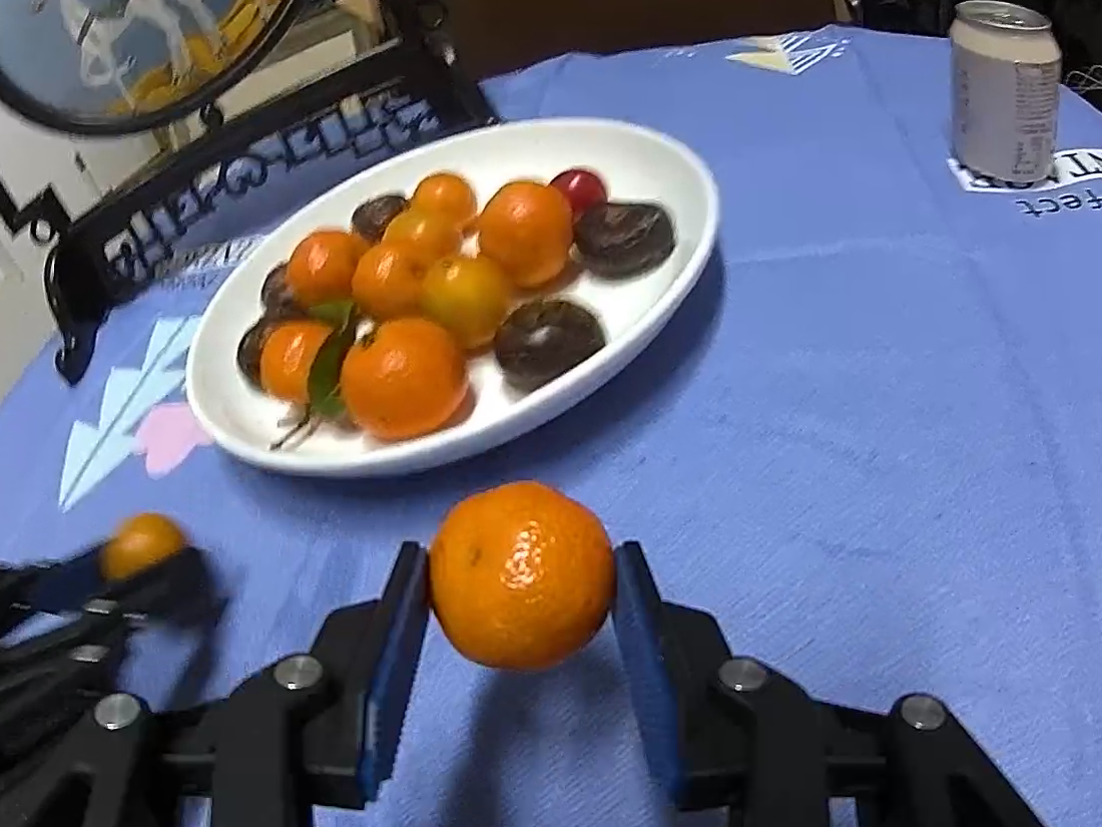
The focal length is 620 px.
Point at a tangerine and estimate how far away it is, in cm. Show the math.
Pixel: (519, 561)
Edges: (521, 482), (521, 669)
Apparent size = 669 - 482 = 187 px
Physical size ≈ 3.6 cm
Depth = focal length × physical size / apparent size = 620 × 3.6 / 187 = 11.9 cm
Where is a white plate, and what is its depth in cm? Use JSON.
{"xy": [642, 163], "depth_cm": 28.6}
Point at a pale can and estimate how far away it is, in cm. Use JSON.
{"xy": [998, 136], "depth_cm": 21.9}
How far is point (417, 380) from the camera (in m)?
0.203
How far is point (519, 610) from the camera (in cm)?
10.6
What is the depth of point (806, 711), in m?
0.065
